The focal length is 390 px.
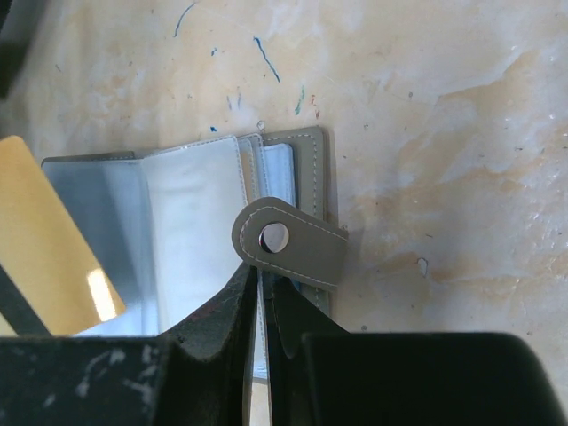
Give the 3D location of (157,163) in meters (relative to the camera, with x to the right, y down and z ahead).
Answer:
(-0.061, -0.024, 0.183)

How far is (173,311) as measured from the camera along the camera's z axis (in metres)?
0.18

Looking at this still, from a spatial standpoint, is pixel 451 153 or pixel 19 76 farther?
pixel 19 76

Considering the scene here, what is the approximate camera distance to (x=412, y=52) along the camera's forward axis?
13.4 cm

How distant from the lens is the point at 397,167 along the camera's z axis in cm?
13.7

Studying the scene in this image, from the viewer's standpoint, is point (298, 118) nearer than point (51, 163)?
Yes

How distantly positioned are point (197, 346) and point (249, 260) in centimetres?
4.5

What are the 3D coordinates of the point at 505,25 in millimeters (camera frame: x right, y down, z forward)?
(69, -58, 121)

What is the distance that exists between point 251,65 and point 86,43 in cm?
12.0

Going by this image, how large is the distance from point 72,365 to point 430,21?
0.14 metres

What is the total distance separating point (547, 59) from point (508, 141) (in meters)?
0.03

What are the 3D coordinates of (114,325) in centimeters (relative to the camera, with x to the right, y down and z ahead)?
(-9.0, 5.9, 19.9)

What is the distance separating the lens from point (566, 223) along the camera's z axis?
11.4 cm

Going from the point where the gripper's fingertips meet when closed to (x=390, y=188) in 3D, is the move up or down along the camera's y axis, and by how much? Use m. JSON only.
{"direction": "up", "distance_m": 0.030}

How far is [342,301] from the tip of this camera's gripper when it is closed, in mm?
33

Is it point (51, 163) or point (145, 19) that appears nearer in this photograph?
point (145, 19)

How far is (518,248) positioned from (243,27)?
13.7cm

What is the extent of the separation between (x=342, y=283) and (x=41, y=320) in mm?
128

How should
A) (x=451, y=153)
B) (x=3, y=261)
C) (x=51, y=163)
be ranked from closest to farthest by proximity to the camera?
(x=451, y=153) → (x=3, y=261) → (x=51, y=163)

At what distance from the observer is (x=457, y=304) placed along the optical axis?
128 millimetres

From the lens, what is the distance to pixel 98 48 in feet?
0.70

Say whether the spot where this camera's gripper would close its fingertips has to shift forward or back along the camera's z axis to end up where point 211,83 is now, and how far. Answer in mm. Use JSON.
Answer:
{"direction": "forward", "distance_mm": 27}

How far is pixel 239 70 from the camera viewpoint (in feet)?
0.55

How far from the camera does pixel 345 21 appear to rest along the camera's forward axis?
14.5 centimetres

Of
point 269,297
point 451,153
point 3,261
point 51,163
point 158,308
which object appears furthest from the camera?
point 51,163

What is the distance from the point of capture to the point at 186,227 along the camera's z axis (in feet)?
0.57

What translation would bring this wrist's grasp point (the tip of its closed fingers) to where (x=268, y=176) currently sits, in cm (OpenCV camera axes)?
(0.2, -3.6, 0.8)
